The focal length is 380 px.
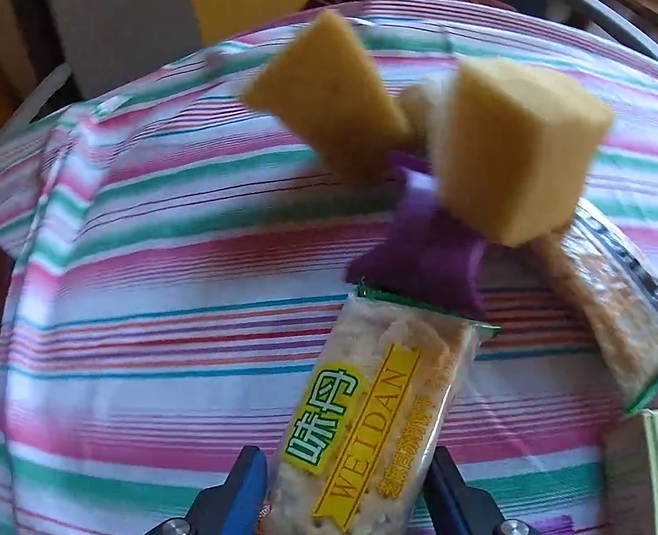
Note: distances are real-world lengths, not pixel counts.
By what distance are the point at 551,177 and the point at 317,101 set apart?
101 millimetres

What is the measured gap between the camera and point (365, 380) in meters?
0.109

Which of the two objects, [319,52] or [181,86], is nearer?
[319,52]

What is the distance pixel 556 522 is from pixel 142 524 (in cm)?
15.5

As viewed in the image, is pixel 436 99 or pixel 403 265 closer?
pixel 403 265

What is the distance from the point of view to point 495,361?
0.133 meters

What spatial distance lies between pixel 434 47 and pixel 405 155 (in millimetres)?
192

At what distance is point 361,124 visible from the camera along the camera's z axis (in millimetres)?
164

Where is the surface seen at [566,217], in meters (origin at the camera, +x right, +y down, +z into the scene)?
(0.087, -0.023, 0.123)

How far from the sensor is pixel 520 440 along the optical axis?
114mm

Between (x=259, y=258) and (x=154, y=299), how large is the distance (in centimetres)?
5.6

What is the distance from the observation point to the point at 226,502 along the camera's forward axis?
7.7 centimetres

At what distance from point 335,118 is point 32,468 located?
21.3 centimetres

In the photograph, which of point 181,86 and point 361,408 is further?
point 181,86

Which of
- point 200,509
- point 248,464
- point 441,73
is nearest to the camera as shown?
point 200,509

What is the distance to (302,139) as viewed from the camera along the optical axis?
170 millimetres

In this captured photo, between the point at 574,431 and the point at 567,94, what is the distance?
4.57 inches

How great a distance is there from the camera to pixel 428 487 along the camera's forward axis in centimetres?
9.3

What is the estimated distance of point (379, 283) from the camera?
0.146 metres

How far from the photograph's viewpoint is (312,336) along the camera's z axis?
0.149 metres

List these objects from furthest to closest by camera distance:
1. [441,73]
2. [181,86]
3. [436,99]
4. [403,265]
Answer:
[181,86], [441,73], [436,99], [403,265]

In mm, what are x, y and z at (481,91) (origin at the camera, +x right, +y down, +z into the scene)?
(41, -51, 93)

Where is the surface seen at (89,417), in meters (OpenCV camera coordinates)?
(-0.111, 0.062, 0.141)
